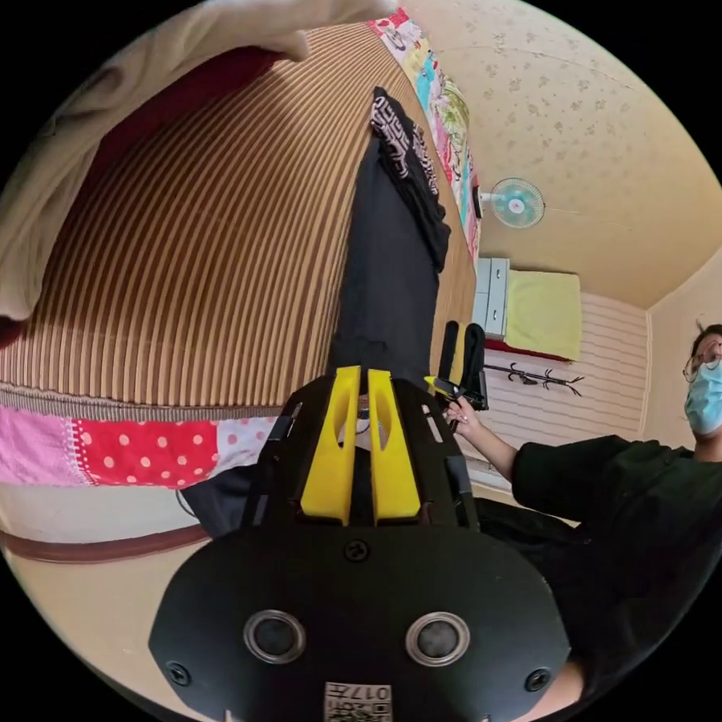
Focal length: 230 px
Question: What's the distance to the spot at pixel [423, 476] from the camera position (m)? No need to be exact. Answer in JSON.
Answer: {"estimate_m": 0.07}

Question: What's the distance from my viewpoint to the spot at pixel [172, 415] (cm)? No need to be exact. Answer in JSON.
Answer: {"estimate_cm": 10}

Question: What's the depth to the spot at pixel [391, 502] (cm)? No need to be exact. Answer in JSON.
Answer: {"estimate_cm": 6}

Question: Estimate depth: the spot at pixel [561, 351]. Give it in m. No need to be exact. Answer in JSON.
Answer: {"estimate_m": 1.61}

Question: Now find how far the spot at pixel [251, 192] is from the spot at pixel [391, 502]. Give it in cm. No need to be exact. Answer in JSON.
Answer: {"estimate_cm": 20}

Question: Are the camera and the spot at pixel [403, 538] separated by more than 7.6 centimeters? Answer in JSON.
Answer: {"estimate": false}

